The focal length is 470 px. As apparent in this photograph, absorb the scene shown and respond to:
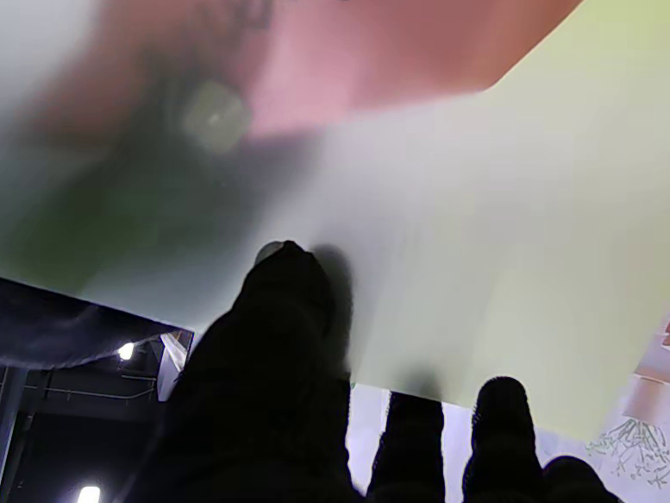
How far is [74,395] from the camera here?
4.93 metres

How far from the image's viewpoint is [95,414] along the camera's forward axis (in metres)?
4.81

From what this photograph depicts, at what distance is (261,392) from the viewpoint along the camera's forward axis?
0.07 m

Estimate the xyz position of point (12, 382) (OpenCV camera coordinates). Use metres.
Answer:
(-0.608, 0.251, 0.970)

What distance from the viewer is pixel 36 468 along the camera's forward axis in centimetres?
423.7

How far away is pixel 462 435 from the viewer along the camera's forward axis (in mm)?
666

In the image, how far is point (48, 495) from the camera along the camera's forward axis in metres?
4.07

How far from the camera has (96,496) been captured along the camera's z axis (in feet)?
11.77

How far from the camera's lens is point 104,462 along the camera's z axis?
440.7cm

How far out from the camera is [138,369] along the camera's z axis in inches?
202.02
